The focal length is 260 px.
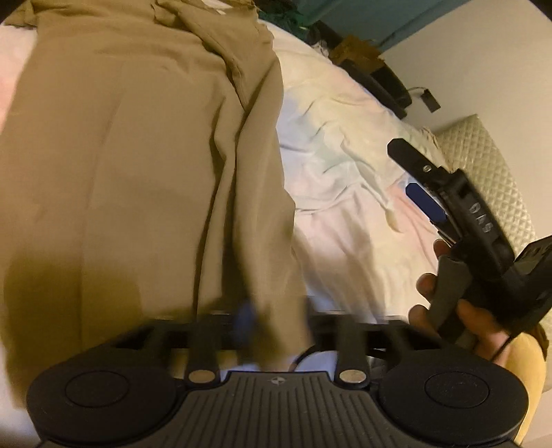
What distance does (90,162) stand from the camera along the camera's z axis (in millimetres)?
146

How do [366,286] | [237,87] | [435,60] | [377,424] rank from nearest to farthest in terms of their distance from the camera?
[377,424]
[237,87]
[366,286]
[435,60]

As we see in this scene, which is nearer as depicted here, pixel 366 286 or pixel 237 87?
pixel 237 87

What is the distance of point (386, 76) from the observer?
57.05 inches

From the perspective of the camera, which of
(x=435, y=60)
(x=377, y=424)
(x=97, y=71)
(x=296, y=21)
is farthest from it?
(x=435, y=60)

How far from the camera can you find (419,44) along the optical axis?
4.425ft

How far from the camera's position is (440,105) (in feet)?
4.363

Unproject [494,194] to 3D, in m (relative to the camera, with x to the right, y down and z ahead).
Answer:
(1.208, -0.258, 1.035)

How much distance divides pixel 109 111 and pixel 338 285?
300mm

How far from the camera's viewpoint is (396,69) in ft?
5.071

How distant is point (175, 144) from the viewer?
0.198 meters

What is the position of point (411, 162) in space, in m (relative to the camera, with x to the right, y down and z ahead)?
(0.100, -0.059, 0.169)

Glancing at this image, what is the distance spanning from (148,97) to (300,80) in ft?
1.218

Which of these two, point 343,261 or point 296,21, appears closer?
point 343,261

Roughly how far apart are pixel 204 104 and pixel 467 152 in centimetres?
153.7

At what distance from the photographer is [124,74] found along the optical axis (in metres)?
0.179

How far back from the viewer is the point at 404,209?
581 millimetres

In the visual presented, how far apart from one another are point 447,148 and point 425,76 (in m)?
0.673

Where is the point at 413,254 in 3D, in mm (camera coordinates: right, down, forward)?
(308, 30, 527)

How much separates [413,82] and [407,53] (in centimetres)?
31.0

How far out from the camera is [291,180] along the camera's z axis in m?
0.312

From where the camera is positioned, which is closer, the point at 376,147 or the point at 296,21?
the point at 376,147

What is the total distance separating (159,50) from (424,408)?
13.48 inches
